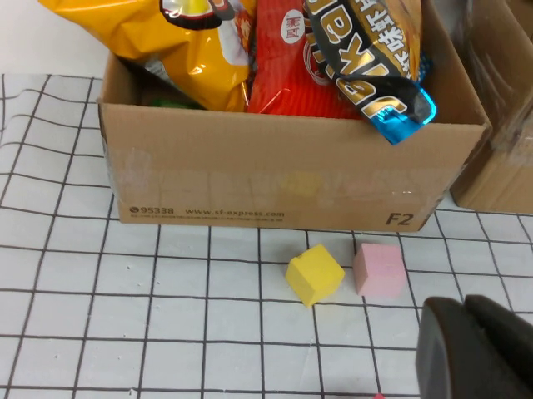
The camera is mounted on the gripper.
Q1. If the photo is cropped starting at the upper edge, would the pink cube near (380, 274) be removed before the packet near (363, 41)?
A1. no

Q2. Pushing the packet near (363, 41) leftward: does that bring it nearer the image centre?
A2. yes

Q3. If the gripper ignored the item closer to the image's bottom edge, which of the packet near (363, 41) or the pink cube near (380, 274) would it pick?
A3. the packet

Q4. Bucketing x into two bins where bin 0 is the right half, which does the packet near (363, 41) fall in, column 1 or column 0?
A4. column 0

